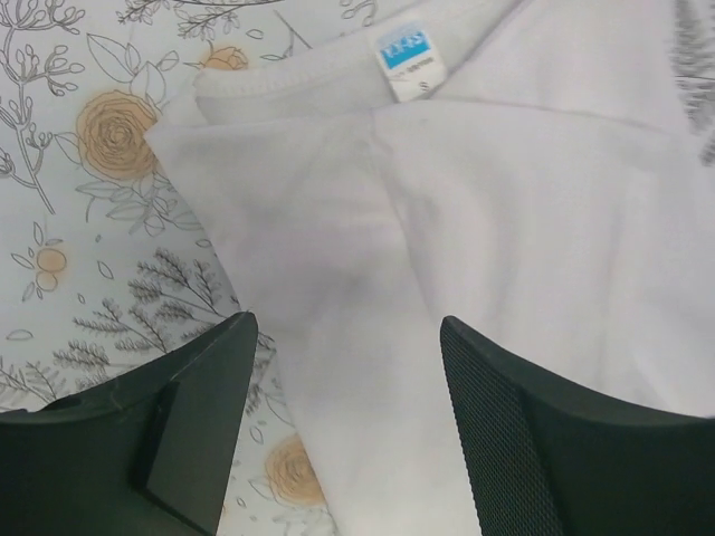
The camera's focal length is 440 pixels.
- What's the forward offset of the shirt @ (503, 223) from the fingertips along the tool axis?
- 7.3cm.
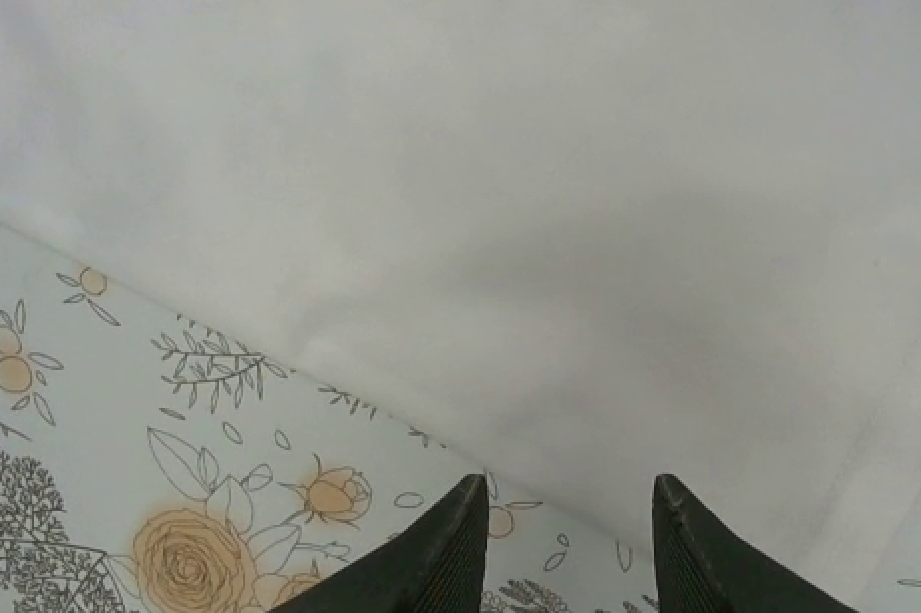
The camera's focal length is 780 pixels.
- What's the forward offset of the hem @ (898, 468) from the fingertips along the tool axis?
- 2.7cm.
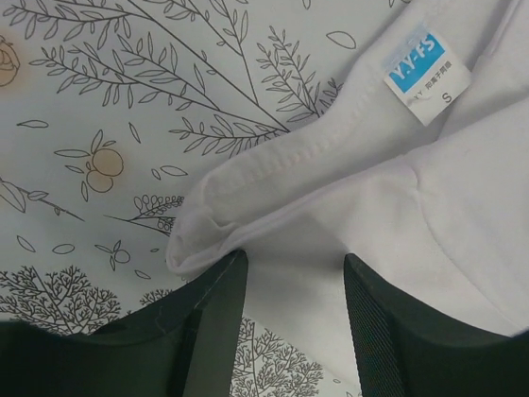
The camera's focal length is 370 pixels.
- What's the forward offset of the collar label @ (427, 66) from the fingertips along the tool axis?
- 5.2cm.
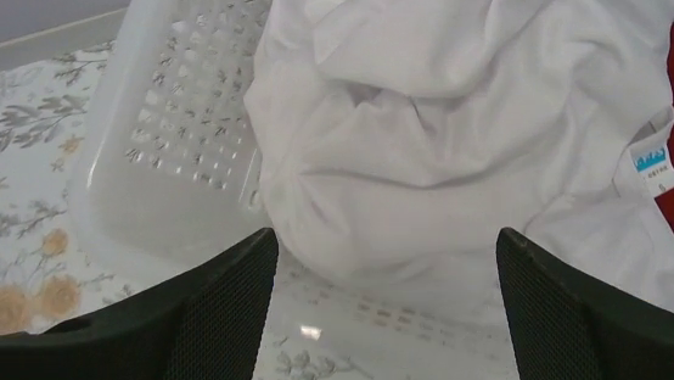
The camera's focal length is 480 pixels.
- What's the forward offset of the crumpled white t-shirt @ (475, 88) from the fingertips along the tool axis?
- 10.1cm.
